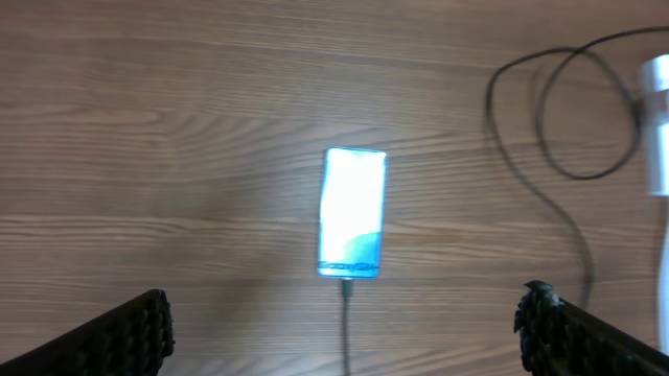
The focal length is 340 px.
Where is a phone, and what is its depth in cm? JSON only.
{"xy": [353, 172], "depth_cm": 42.0}
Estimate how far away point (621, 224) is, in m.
0.494
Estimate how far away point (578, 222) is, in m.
0.481
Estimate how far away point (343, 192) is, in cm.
41.7
